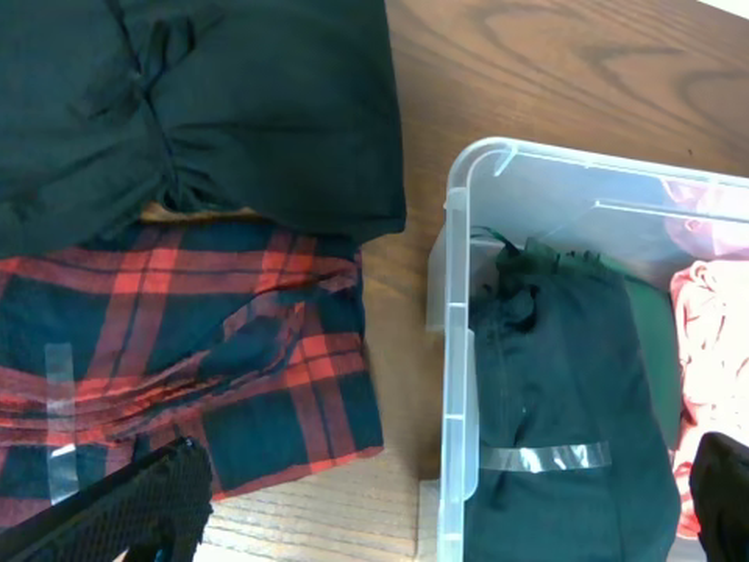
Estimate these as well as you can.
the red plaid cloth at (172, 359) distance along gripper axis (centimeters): 16.8
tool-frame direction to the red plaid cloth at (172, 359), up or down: down
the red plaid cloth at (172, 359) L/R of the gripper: left
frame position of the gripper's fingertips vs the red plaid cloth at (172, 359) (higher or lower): lower
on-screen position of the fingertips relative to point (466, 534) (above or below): above
